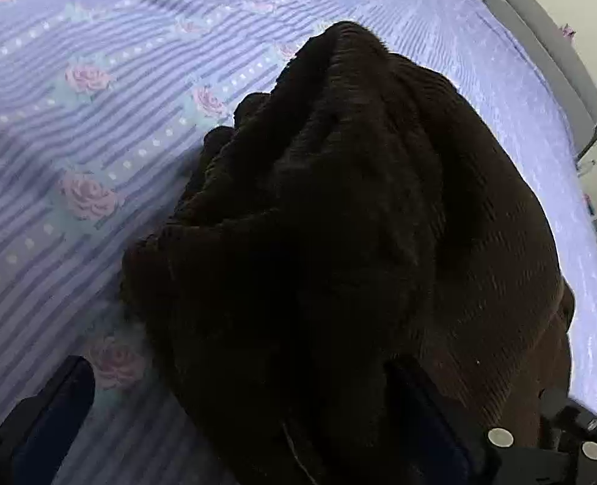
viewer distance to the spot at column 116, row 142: 143 millimetres
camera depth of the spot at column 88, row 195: 128 millimetres
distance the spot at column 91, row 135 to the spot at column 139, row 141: 22 millimetres
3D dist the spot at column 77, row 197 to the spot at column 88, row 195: 5 millimetres
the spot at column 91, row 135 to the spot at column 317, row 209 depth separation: 57 millimetres
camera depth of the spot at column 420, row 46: 455 millimetres
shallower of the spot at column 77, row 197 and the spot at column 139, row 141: the spot at column 77, row 197
